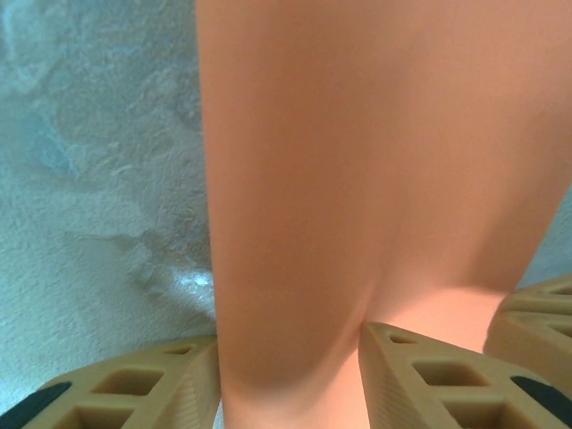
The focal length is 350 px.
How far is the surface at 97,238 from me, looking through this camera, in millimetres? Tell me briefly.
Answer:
The distance between the lens and the surface at 97,238 is 65 mm.
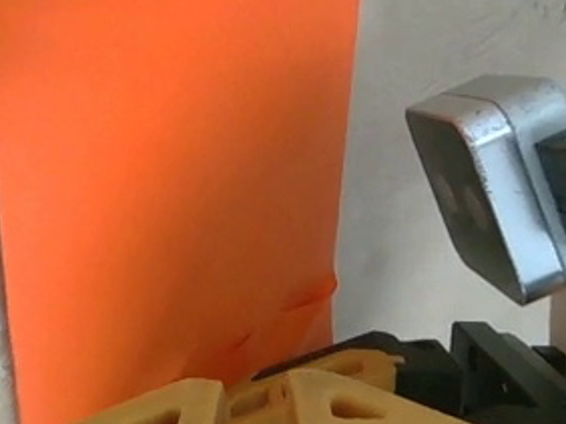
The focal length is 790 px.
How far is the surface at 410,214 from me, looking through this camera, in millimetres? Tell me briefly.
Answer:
The distance between the lens and the surface at 410,214 is 242 mm.
